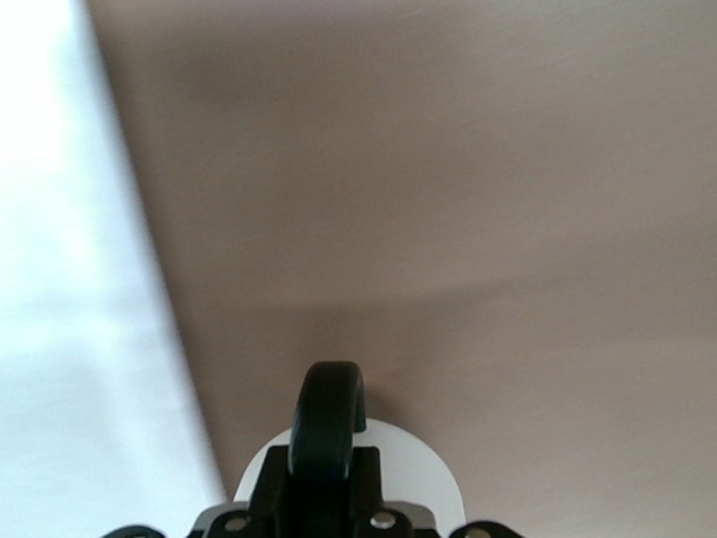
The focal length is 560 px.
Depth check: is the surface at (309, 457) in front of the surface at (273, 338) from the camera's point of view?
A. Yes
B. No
A.
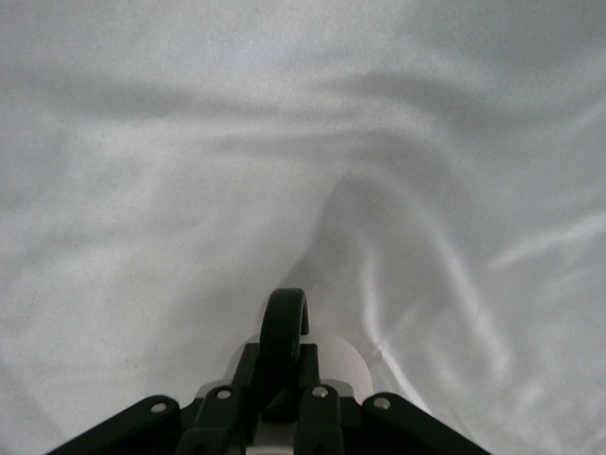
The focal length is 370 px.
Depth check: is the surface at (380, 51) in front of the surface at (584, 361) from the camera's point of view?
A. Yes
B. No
A.
